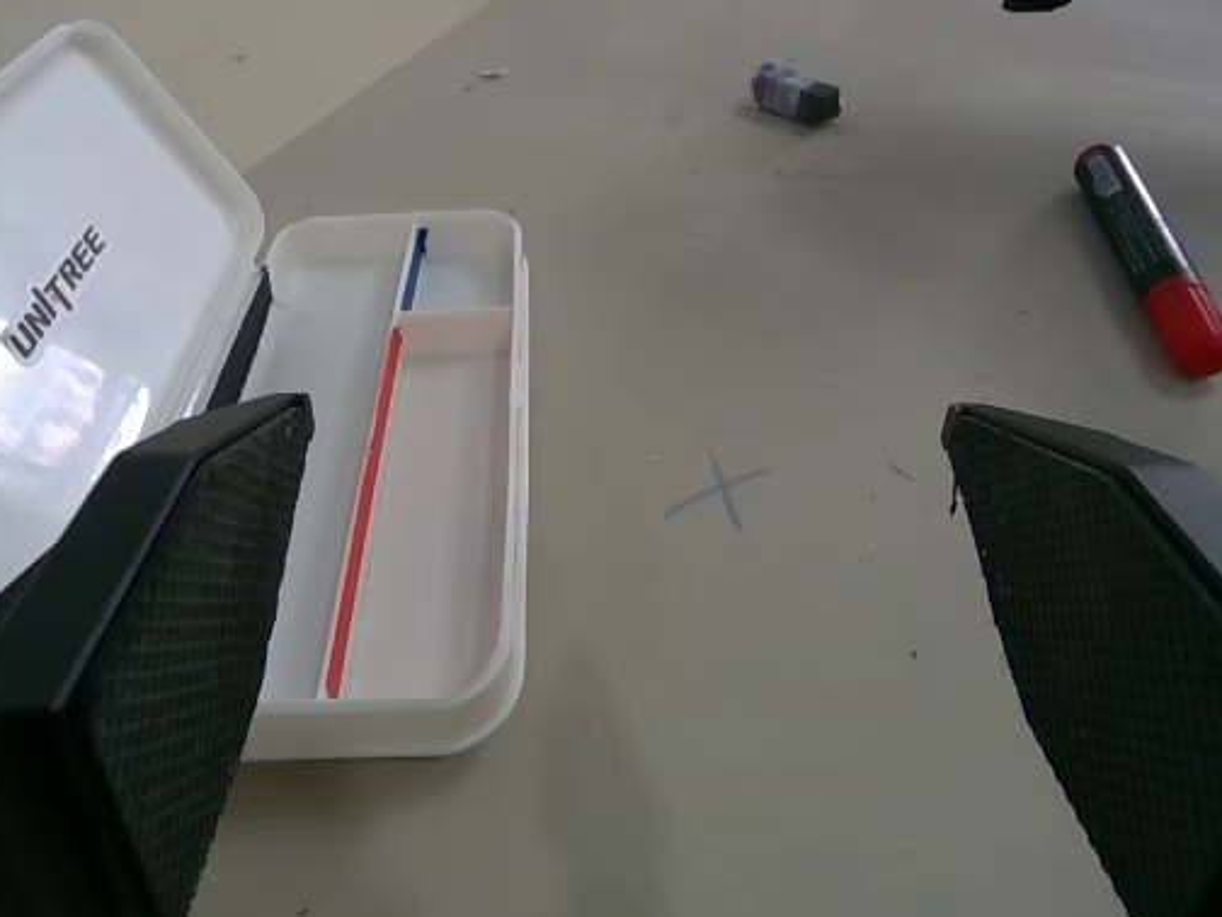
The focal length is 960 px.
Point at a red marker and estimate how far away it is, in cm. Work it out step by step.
Pixel: (1179, 306)
Endpoints: (1127, 276), (1179, 245)
Size in pixels = √((1179 − 1127)² + (276 − 245)²) = 61 px
Actual size ≈ 1.9 cm
Distance = focal length × actual size ÷ size in pixels = 960 × 1.9 ÷ 61 = 29.9 cm
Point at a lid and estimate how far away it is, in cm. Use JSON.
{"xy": [25, 297], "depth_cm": 20.8}
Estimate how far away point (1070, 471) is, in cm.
7.9
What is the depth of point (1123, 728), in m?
0.072
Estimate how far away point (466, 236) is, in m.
0.309
